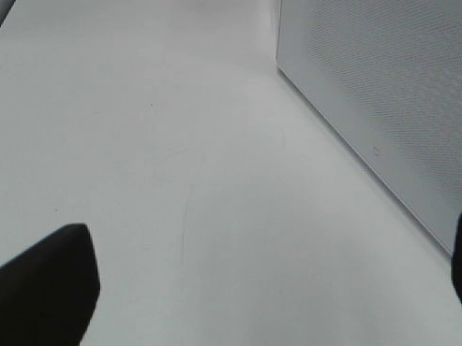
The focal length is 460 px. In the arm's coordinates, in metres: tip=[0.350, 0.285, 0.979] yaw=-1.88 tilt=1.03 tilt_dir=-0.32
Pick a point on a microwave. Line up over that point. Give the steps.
Microwave: pixel (428, 73)
Going straight down, the gripper lands: below the image
Gap right in the image ≈ 0.116 m
Gap up in the image ≈ 0.206 m
Image right, in the arm's axes = (cos(yaw), sin(yaw)) = (cos(-1.88), sin(-1.88)) = (-0.304, -0.953)
Image up, in the arm's axes = (-sin(yaw), cos(yaw)) = (0.953, -0.304)
Move = gap right × image right + gap up × image up = 0.116 × (-0.304, -0.953) + 0.206 × (0.953, -0.304) = (0.161, -0.173) m
Goal = tip + move = (0.350, 0.285) + (0.161, -0.173) = (0.511, 0.112) m
Distance to move = √(0.161² + (-0.173)²) = 0.236 m
Lined up before moving (within 0.02 m)? 0.236 ≥ 0.02, so no
